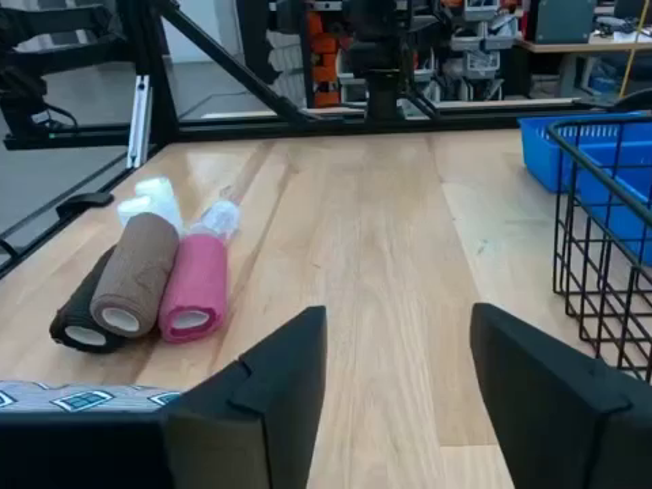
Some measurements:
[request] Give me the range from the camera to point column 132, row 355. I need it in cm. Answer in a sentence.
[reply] That's 31.1 cm.
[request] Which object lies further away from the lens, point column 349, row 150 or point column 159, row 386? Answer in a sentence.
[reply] I think point column 349, row 150.
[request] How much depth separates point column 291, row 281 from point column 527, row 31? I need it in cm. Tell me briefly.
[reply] 167.2 cm behind.
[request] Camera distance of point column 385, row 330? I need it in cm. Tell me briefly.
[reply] About 30.9 cm from the camera.
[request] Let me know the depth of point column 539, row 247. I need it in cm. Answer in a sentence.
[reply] I'd estimate 38.3 cm.
